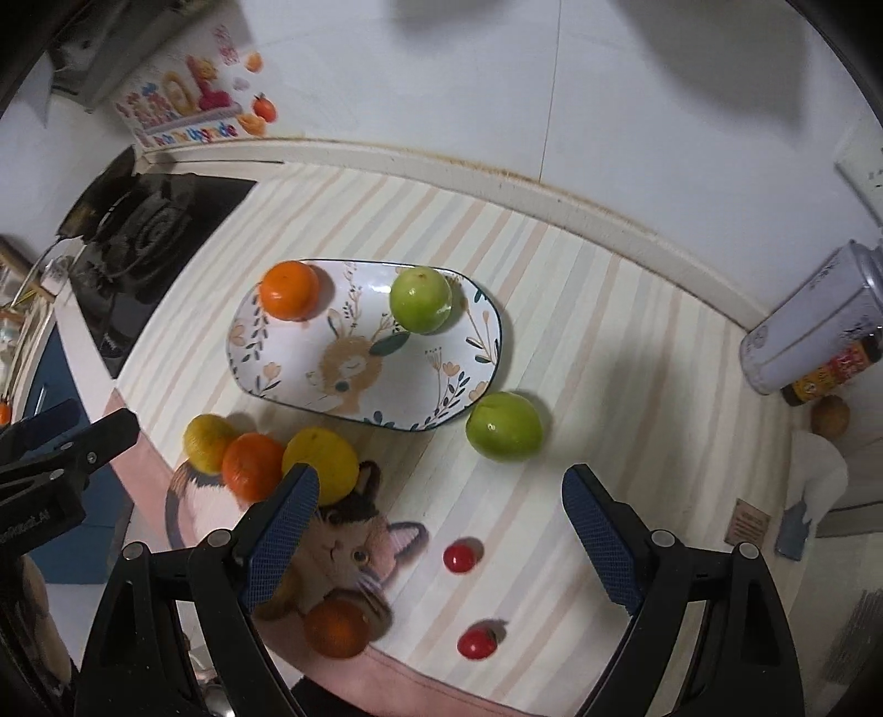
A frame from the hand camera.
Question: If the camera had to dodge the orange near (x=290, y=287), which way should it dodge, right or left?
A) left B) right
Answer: B) right

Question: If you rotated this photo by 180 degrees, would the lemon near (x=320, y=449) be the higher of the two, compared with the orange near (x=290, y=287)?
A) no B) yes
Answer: B) yes

